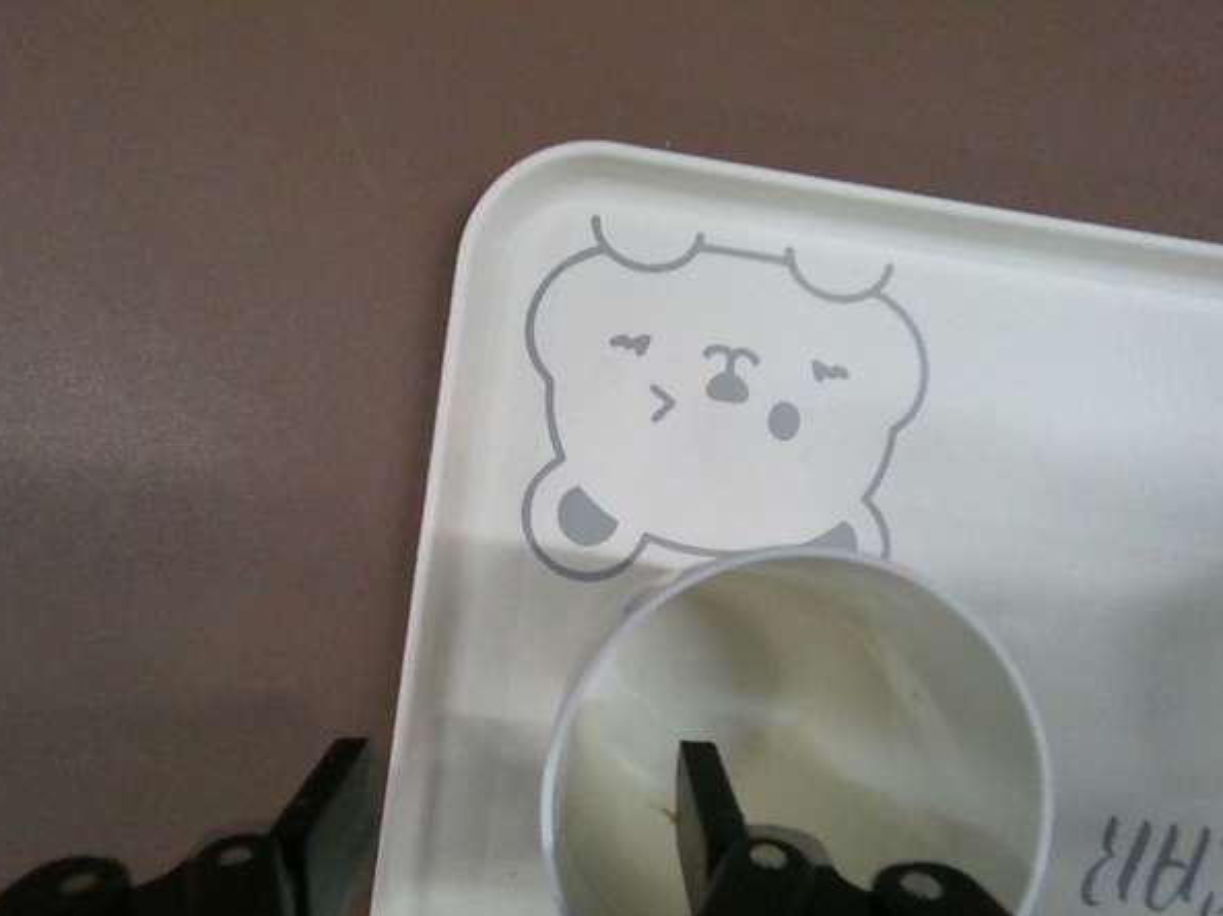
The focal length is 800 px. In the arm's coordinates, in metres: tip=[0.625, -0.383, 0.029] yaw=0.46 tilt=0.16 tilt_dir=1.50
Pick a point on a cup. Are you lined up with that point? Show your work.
Cup: pixel (871, 721)
Where the gripper would land: (521, 765)
Error right in the picture ≈ 0.074 m
Error up in the picture ≈ 0.015 m
Picture right, in the arm's axes = (cos(yaw), sin(yaw)) = (cos(0.46), sin(0.46)) = (0.896, 0.444)
Picture up, in the arm's axes = (-sin(yaw), cos(yaw)) = (-0.444, 0.896)
Move = error right * picture right + error up * picture up = 0.074 * (0.896, 0.444) + 0.015 * (-0.444, 0.896) = (0.060, 0.046) m
Target = tip + move = (0.625, -0.383) + (0.060, 0.046) = (0.685, -0.337) m
Length of the move = sqrt(0.060^2 + 0.046^2) = 0.076 m
Lined up (within 0.02 m)? 0.076 >= 0.02, so no
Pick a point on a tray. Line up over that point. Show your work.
Tray: pixel (953, 390)
Where the gripper would land: (521, 765)
Error right in the picture ≈ 0.112 m
Error up in the picture ≈ 0.092 m
Picture right, in the arm's axes = (cos(yaw), sin(yaw)) = (cos(0.46), sin(0.46)) = (0.896, 0.444)
Picture up, in the arm's axes = (-sin(yaw), cos(yaw)) = (-0.444, 0.896)
Move = error right * picture right + error up * picture up = 0.112 * (0.896, 0.444) + 0.092 * (-0.444, 0.896) = (0.060, 0.132) m
Target = tip + move = (0.625, -0.383) + (0.060, 0.132) = (0.685, -0.251) m
Length of the move = sqrt(0.060^2 + 0.132^2) = 0.145 m
Already lined up (within 0.02 m)? 0.145 >= 0.02, so no
